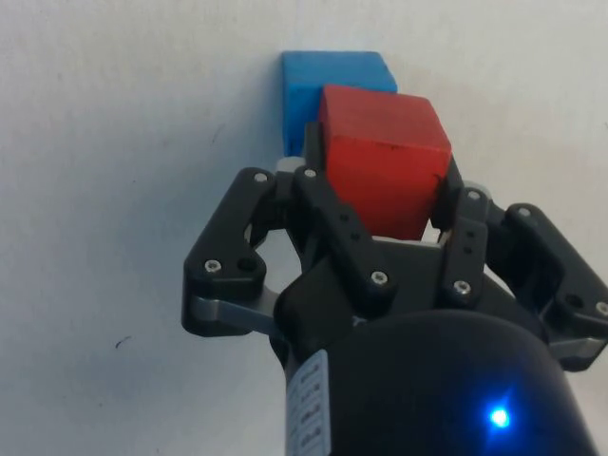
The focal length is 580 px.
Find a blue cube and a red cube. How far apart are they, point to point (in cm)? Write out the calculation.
Blue cube: at (309, 70), depth ≈ 27.2 cm
Red cube: at (387, 142), depth ≈ 20.8 cm
Difference across the image ≈ 5.2 cm
Depth difference = 27.2 − 20.8 = 6.4 cm
Distance = √(difference across the image² + depth difference²) = √(5.2² + 6.4²) = 8.2 cm
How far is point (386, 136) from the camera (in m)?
0.213
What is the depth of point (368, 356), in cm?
11.5
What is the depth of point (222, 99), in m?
0.308
